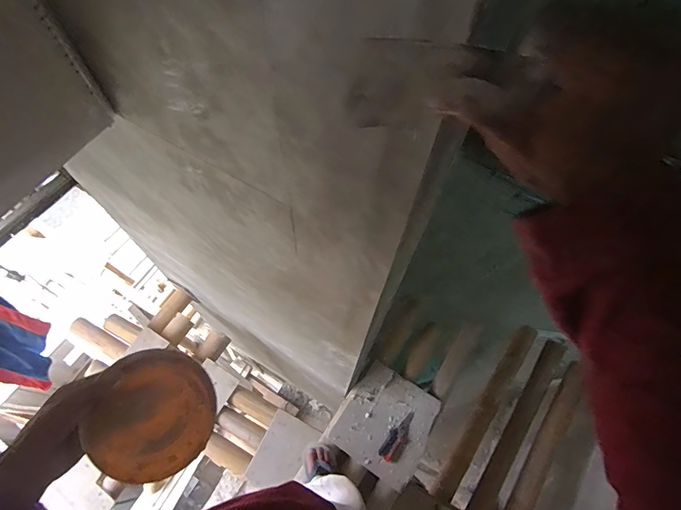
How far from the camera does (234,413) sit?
1.468 m

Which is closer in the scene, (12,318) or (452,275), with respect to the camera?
(452,275)

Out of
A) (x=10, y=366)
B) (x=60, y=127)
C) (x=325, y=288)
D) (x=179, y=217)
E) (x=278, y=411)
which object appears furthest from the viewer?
(x=10, y=366)

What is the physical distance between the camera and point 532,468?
1610 mm

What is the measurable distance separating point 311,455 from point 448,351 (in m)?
0.629

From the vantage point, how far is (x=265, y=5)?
0.260m

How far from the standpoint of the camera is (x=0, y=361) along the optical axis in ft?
5.243

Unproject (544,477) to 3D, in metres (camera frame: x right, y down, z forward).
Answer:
(0.797, 0.871, 1.591)

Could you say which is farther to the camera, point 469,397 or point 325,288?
point 469,397

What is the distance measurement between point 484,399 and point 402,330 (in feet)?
1.629

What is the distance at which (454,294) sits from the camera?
5.110 feet

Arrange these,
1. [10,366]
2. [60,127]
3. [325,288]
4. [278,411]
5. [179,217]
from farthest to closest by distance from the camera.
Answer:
[10,366] > [278,411] > [179,217] > [325,288] > [60,127]

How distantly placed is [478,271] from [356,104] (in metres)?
1.432

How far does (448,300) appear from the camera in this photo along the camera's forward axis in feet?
5.133

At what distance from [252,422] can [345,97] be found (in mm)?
1480

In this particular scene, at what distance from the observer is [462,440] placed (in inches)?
64.71

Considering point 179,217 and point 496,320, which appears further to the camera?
point 496,320

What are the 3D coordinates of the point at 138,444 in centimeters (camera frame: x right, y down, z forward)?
(-24.0, 22.5, 45.6)

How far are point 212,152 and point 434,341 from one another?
4.198ft

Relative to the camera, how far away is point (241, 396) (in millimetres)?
1481

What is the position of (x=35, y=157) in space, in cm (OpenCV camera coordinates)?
(-37.7, -12.1, 46.5)

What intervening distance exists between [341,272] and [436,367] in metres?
1.104

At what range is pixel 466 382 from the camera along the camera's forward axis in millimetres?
1821
